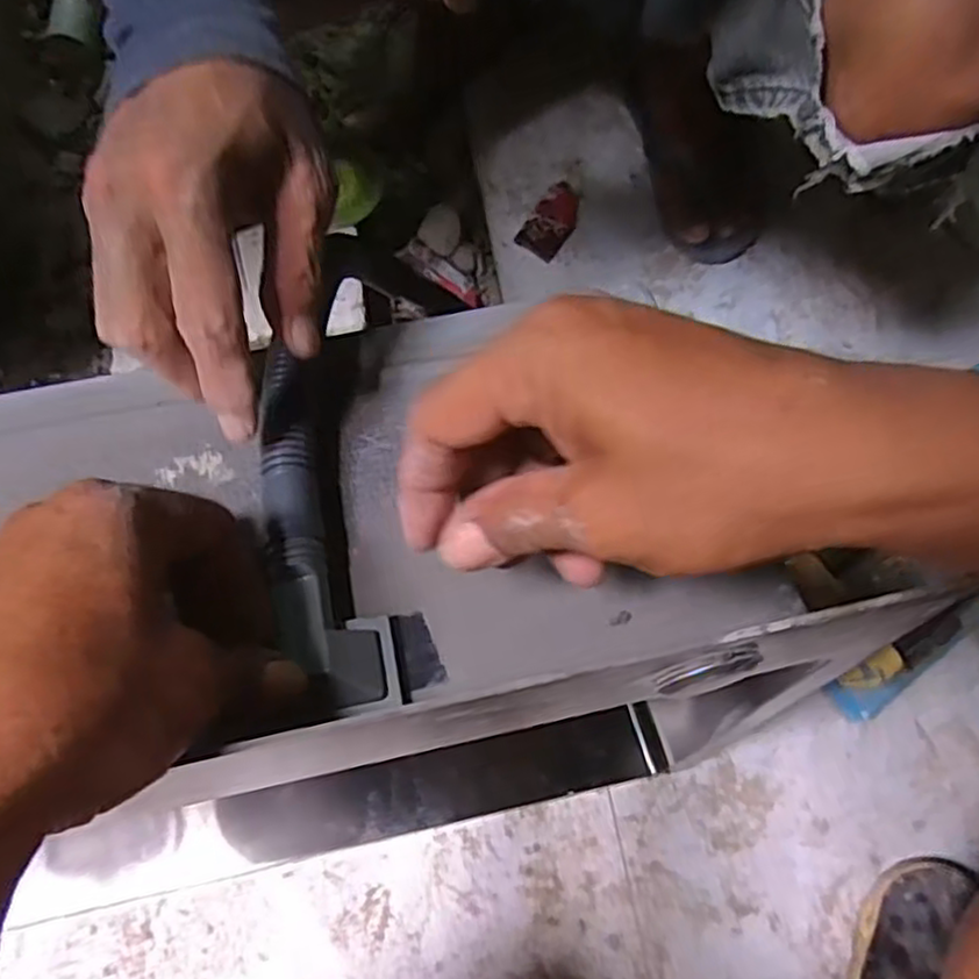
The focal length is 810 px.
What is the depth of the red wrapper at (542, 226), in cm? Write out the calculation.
Edges: (573, 188), (529, 252)
True span ~ 7.7 cm
Apparent span = sqrt((573 - 529)**2 + (252 - 188)**2) = 78 px
Depth = focal length * true span / apparent span = 810 * 7.7 / 78 = 80.0 cm
